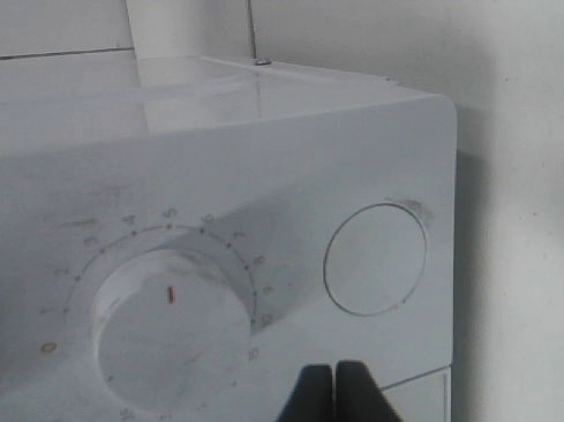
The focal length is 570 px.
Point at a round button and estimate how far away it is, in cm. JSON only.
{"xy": [376, 260], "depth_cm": 17.2}
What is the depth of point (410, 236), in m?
0.17
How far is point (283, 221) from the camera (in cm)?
15.6
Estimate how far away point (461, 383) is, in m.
0.22
